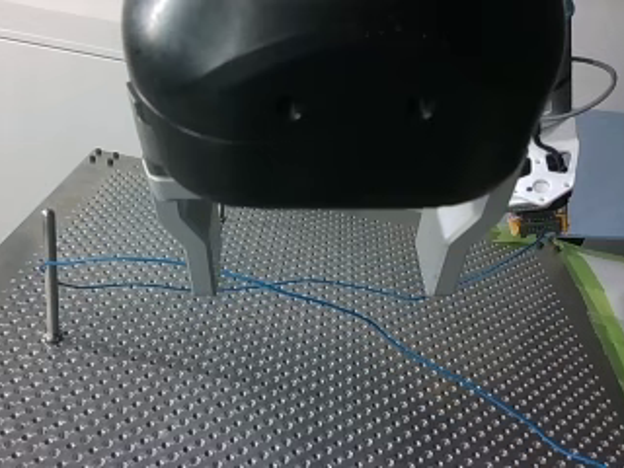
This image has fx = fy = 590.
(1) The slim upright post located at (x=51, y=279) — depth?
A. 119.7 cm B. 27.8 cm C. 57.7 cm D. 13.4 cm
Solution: C. 57.7 cm
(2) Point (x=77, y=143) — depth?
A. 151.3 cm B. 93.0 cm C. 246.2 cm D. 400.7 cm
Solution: A. 151.3 cm
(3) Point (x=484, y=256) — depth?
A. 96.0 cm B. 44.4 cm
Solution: A. 96.0 cm
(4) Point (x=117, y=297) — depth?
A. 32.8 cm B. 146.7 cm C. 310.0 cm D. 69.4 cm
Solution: D. 69.4 cm
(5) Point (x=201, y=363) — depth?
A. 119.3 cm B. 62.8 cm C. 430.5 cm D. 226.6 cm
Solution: B. 62.8 cm
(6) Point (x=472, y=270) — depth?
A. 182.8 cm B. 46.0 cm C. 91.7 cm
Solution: C. 91.7 cm
